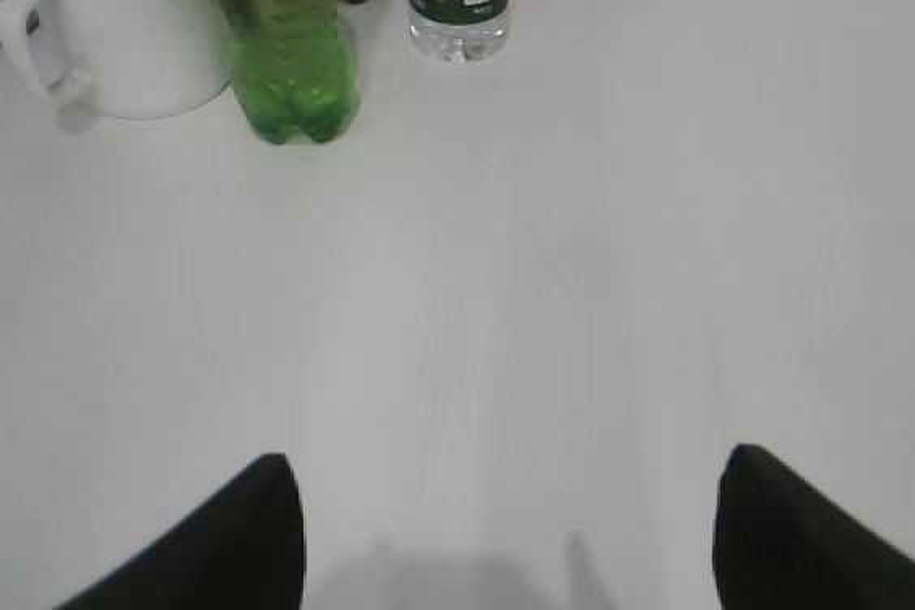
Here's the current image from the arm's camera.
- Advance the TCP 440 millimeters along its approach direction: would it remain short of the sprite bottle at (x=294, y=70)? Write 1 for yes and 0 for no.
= 0
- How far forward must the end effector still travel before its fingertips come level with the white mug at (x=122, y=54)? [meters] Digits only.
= 0.300
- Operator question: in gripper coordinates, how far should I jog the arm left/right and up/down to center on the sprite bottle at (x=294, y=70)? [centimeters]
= 9.5 left, 3.7 up
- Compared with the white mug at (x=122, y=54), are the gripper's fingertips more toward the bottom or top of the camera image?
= bottom
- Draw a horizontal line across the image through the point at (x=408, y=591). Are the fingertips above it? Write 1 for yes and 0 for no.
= 1
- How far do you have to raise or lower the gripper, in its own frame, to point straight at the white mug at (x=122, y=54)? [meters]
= 0.043 up
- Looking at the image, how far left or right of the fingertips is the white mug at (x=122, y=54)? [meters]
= 0.176 left
